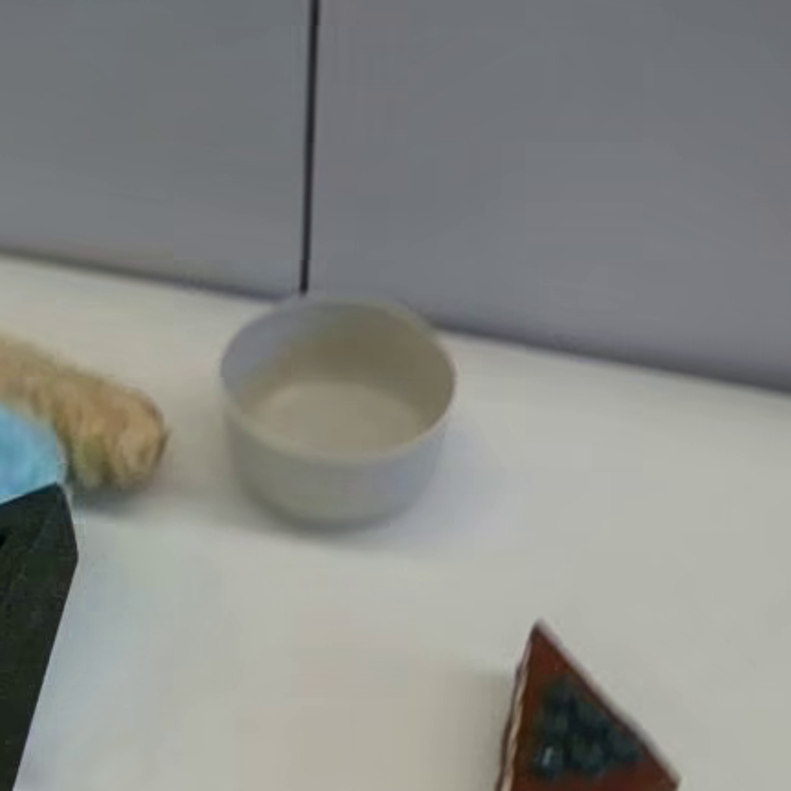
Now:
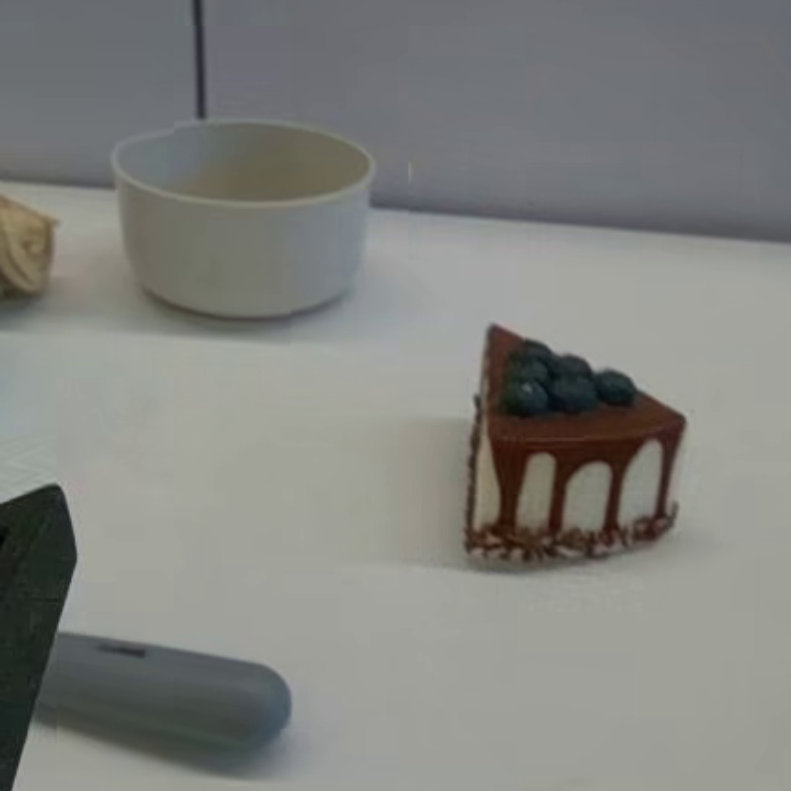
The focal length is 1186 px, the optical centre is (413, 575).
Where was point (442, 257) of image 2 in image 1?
[517, 419]
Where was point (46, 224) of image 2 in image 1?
[155, 418]
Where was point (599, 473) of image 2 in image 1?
out of view
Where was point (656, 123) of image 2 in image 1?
[741, 301]
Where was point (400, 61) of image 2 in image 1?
[498, 227]
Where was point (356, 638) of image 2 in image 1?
out of view
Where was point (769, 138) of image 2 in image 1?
out of view
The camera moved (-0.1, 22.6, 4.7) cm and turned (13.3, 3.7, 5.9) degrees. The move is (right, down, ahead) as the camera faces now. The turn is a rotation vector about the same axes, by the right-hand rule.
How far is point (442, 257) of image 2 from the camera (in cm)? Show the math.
In image 1: (517, 419)
Lens distortion: small
Without the rotation = (517, 419) rotated by (-13.3, -3.7, -5.9) degrees = (437, 689)
Disparity in y = 689 − 257 = 432 px
Pixels from centre = 689 − 575 = 114 px
Depth = (focal length × move down − pixels from centre × move ahead) ÷ disparity = (1186 × 22.6 − 114 × 4.7) ÷ 432 = (26803.6 − 535.8) ÷ 432 = 26267.8 ÷ 432 = 60.8 cm
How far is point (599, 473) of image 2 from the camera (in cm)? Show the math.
In image 1: out of view, so can't triangulate
Estimated depth ≈ 38.2 cm
